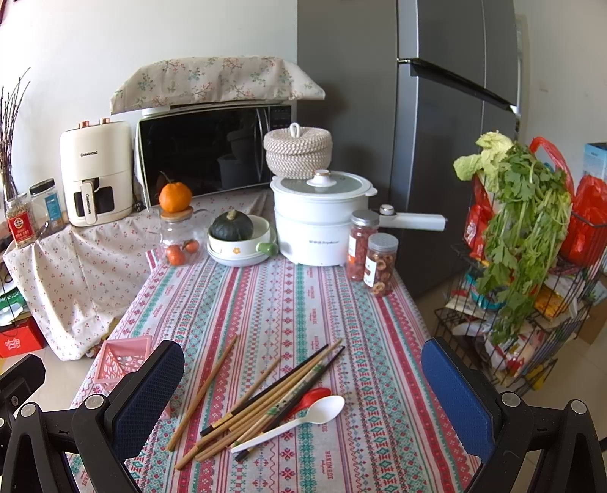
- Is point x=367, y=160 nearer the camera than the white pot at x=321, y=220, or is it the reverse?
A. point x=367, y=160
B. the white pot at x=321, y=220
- B
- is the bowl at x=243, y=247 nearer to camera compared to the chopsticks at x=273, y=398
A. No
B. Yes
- A
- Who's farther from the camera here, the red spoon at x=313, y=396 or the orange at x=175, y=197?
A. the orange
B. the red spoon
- A
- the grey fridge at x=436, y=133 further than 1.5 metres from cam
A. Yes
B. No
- B
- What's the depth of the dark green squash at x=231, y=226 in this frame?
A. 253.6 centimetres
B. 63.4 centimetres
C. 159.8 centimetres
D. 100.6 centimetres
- B
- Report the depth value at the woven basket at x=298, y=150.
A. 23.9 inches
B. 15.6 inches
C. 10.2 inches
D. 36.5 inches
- A
